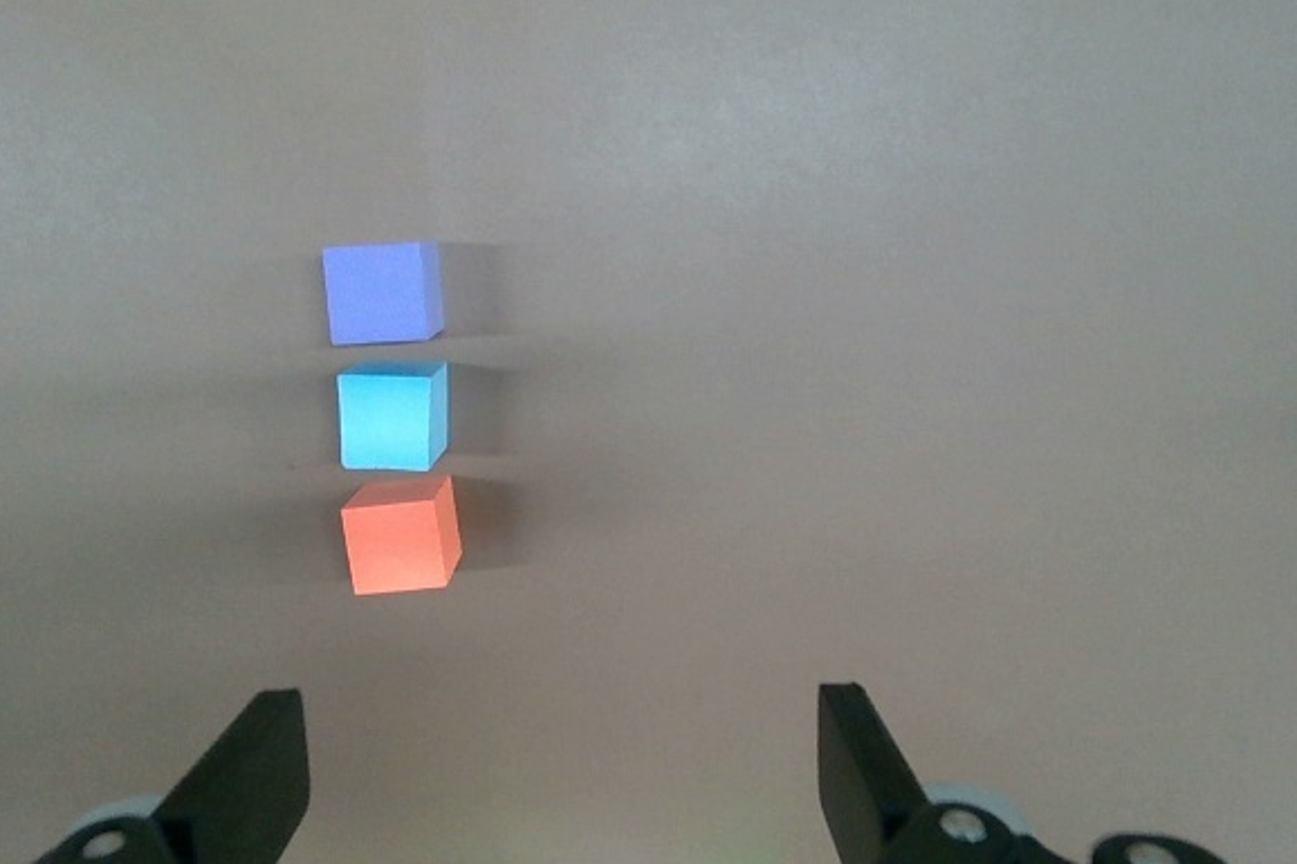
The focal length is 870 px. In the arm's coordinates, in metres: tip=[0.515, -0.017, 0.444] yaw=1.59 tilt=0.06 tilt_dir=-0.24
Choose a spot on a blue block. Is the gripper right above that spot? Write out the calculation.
Blue block: at (382, 286)
Going straight down, the gripper lands at: (608, 358)
Offset right in the picture ≈ -0.135 m
Offset up in the picture ≈ 0.056 m
Picture right, in the arm's axes = (cos(yaw), sin(yaw)) = (cos(1.59), sin(1.59)) = (-0.019, 1.000)
Picture up, in the arm's axes = (-sin(yaw), cos(yaw)) = (-1.000, -0.019)
Move = offset right × picture right + offset up × picture up = -0.135 × (-0.019, 1.000) + 0.056 × (-1.000, -0.019) = (-0.053, -0.136) m
Goal = tip + move = (0.515, -0.017) + (-0.053, -0.136) = (0.462, -0.153) m
Length of the move = √((-0.053)² + (-0.136)²) = 0.146 m
Lined up (within 0.02 m)? 0.146 ≥ 0.02, so no
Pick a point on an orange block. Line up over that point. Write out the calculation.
Orange block: at (402, 532)
Going straight down, the gripper lands at: (608, 358)
Offset right in the picture ≈ -0.134 m
Offset up in the picture ≈ -0.104 m
Picture right, in the arm's axes = (cos(yaw), sin(yaw)) = (cos(1.59), sin(1.59)) = (-0.019, 1.000)
Picture up, in the arm's axes = (-sin(yaw), cos(yaw)) = (-1.000, -0.019)
Move = offset right × picture right + offset up × picture up = -0.134 × (-0.019, 1.000) + (-0.104) × (-1.000, -0.019) = (0.107, -0.132) m
Goal = tip + move = (0.515, -0.017) + (0.107, -0.132) = (0.622, -0.149) m
Length of the move = √(0.107² + (-0.132)²) = 0.170 m
Lined up before the move (within 0.02 m)? 0.170 ≥ 0.02, so no
